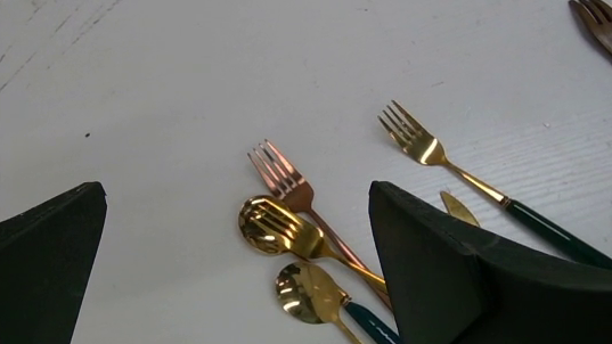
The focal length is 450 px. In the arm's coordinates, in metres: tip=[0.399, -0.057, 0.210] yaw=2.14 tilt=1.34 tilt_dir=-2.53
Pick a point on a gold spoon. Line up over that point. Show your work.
Gold spoon: pixel (310, 291)
Going straight down, the gripper lands at: (298, 278)
Gap right in the image ≈ 0.008 m
Gap up in the image ≈ -0.009 m
Image right, in the arm's axes = (cos(yaw), sin(yaw)) = (cos(2.14), sin(2.14)) = (-0.539, 0.842)
Image up, in the arm's axes = (-sin(yaw), cos(yaw)) = (-0.842, -0.539)
Move = gap right · image right + gap up · image up = 0.008 · (-0.539, 0.842) + (-0.009) · (-0.842, -0.539) = (0.003, 0.012) m
New position = tip + move = (0.399, -0.057) + (0.003, 0.012) = (0.402, -0.045) m
Length of the move = √(0.003² + 0.012²) = 0.012 m
Already lined up (within 0.02 m)? 0.012 < 0.02, so yes
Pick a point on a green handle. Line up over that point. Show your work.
Green handle: pixel (553, 231)
Going straight down, the gripper lands at: (298, 278)
Gap right in the image ≈ 0.172 m
Gap up in the image ≈ 0.022 m
Image right, in the arm's axes = (cos(yaw), sin(yaw)) = (cos(2.14), sin(2.14)) = (-0.539, 0.842)
Image up, in the arm's axes = (-sin(yaw), cos(yaw)) = (-0.842, -0.539)
Move = gap right · image right + gap up · image up = 0.172 · (-0.539, 0.842) + 0.022 · (-0.842, -0.539) = (-0.111, 0.133) m
New position = tip + move = (0.399, -0.057) + (-0.111, 0.133) = (0.288, 0.076) m
Length of the move = √((-0.111)² + 0.133²) = 0.173 m
Already lined up (within 0.02 m)? 0.173 ≥ 0.02, so no
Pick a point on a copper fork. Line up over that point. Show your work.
Copper fork: pixel (287, 173)
Going straight down, the gripper lands at: (298, 278)
Gap right in the image ≈ -0.004 m
Gap up in the image ≈ 0.080 m
Image right, in the arm's axes = (cos(yaw), sin(yaw)) = (cos(2.14), sin(2.14)) = (-0.539, 0.842)
Image up, in the arm's axes = (-sin(yaw), cos(yaw)) = (-0.842, -0.539)
Move = gap right · image right + gap up · image up = -0.004 · (-0.539, 0.842) + 0.080 · (-0.842, -0.539) = (-0.065, -0.046) m
New position = tip + move = (0.399, -0.057) + (-0.065, -0.046) = (0.334, -0.103) m
Length of the move = √((-0.065)² + (-0.046)²) = 0.080 m
Already lined up (within 0.02 m)? 0.080 ≥ 0.02, so no
